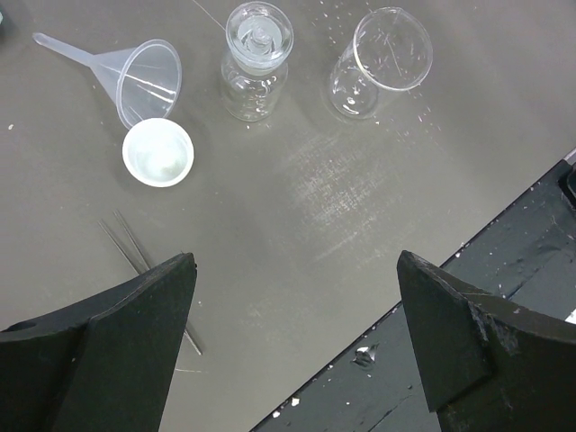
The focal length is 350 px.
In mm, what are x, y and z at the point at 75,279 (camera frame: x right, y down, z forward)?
(-157, 45, 251)

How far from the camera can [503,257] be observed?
0.319 metres

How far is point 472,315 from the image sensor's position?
0.085 meters

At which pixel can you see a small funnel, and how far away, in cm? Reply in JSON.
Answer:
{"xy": [135, 76], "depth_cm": 24.0}

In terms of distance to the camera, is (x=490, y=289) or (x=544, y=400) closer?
(x=544, y=400)

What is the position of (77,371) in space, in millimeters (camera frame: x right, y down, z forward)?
(-44, 32, 71)

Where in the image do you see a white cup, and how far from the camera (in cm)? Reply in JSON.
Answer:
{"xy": [158, 152], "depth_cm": 24.0}

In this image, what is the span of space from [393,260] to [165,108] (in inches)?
8.71

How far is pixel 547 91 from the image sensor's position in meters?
0.342

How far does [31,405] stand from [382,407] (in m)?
0.282

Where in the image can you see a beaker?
(378,63)

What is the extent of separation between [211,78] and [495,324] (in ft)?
0.875

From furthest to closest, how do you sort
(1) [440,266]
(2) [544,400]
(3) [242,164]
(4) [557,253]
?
(4) [557,253] > (1) [440,266] > (3) [242,164] > (2) [544,400]

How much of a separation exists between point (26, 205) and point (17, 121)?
6.1 cm

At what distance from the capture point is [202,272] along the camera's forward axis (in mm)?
268

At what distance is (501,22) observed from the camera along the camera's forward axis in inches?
13.27

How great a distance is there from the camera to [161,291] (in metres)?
0.113

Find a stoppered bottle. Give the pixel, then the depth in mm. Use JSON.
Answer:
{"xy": [256, 63], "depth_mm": 198}

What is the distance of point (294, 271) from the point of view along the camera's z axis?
0.282 metres

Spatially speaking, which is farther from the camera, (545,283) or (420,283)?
(545,283)

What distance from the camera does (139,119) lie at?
0.251 m
